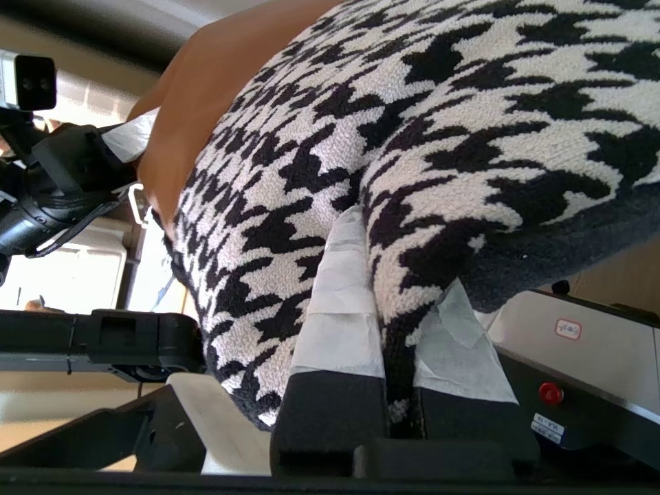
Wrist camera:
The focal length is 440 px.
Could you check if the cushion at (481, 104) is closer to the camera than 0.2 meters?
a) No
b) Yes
b) Yes
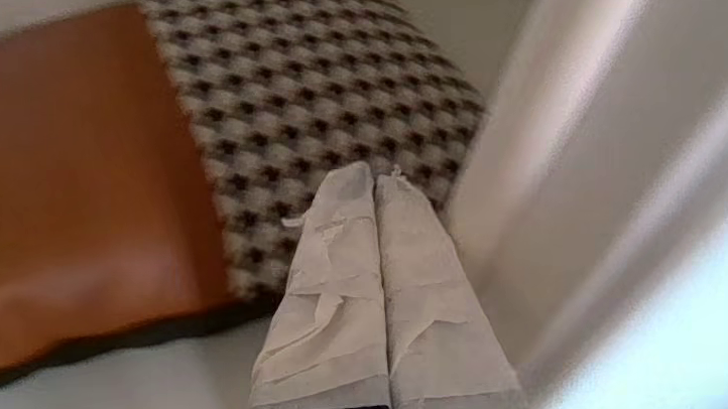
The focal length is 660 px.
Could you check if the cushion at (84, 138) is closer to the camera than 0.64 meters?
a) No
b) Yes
b) Yes
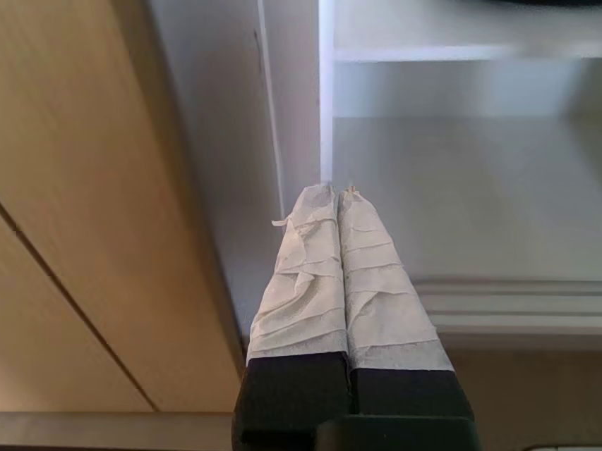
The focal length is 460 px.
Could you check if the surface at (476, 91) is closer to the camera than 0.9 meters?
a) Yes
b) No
b) No
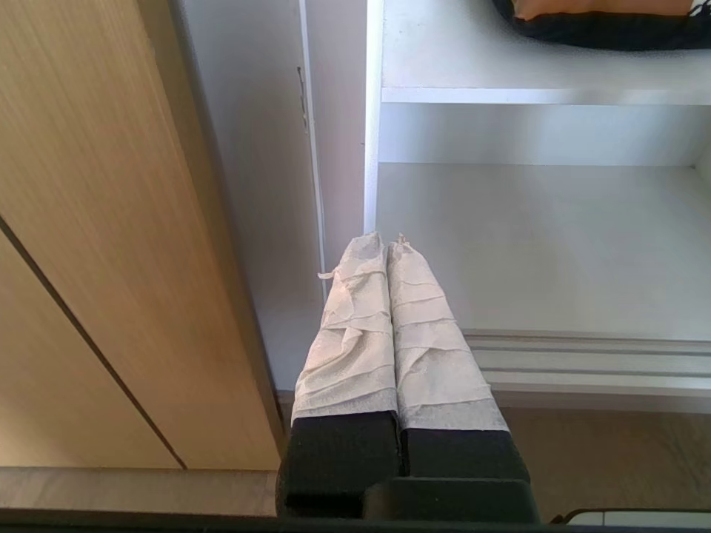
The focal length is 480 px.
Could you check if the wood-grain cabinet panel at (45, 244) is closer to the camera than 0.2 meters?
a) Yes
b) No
b) No
